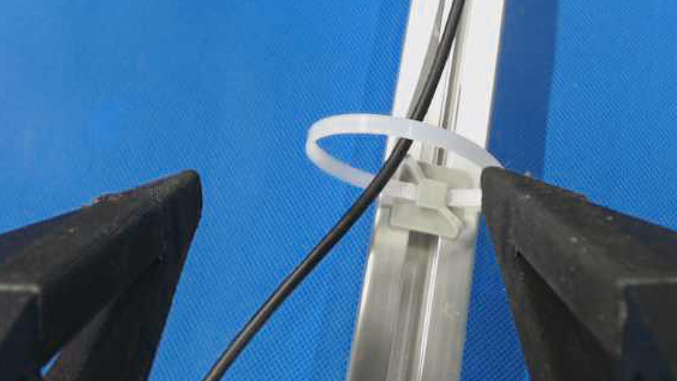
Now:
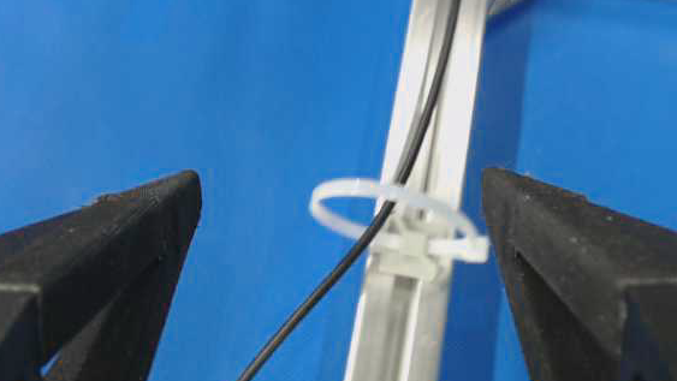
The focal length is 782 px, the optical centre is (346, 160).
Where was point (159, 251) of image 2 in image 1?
on the gripper
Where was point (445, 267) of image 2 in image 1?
[470, 222]
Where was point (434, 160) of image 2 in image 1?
[455, 92]
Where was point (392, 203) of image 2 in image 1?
[406, 143]
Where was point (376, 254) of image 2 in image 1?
[387, 206]
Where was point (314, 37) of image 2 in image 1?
out of view
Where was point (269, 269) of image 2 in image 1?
[261, 225]
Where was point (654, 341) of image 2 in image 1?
on the gripper
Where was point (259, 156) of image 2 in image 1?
[248, 93]
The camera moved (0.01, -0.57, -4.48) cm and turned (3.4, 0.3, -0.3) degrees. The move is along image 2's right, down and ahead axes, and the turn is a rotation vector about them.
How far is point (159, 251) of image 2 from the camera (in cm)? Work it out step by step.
Same point in image 1: it moves with the camera, so can't triangulate
Depth by eye ≈ 13.2 cm
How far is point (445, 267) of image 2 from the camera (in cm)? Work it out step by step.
Same point in image 1: (470, 222)
Lens distortion: small
With the camera's turn undone = (470, 222) rotated by (-3.4, -0.3, 0.3) degrees = (466, 270)
Disparity in x = 466 - 445 = 21 px
Pixels from centre = 466 - 346 = 120 px
Depth = (focal length * move right - pixels from centre * move ahead) / disparity = (782 * 0.01 - 120 * (-4.48)) / 21 = (7.82 - (-537.6)) / 21 = 545.42 / 21 = 26.0 cm
